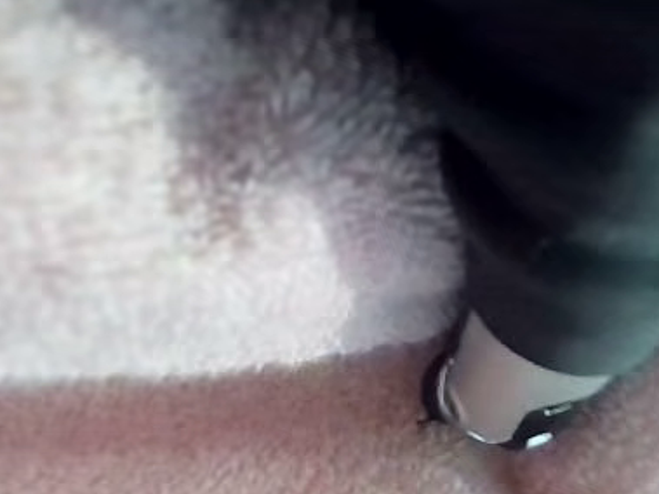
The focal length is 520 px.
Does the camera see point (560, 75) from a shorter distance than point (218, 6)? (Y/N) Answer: Y.
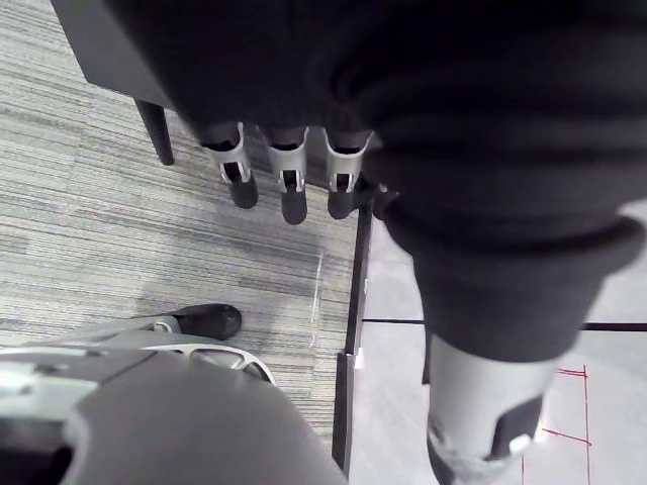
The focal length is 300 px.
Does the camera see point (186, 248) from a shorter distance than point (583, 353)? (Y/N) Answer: N.
